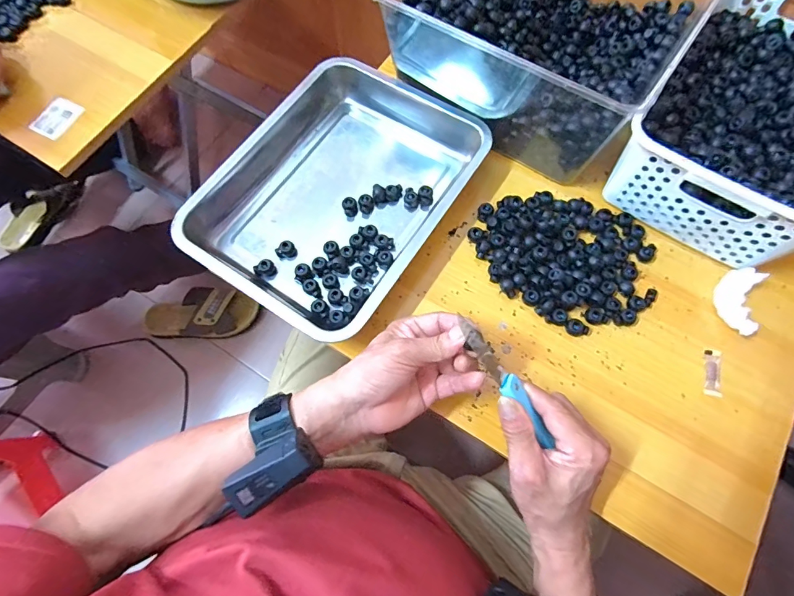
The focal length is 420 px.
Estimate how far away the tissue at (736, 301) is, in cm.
42.2
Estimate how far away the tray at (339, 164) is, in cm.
47.7
